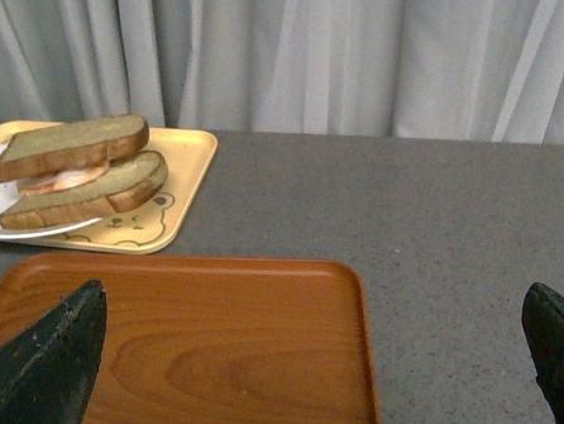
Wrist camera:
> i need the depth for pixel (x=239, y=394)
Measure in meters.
About 0.356 meters.
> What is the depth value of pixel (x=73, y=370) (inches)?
About 3.4 inches.
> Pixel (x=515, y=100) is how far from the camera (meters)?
About 0.588 meters.
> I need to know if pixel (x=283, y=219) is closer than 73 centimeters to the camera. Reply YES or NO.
YES.
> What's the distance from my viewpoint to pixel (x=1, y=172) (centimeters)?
About 46.7 centimeters.
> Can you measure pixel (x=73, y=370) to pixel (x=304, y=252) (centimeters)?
About 39.3 centimeters.
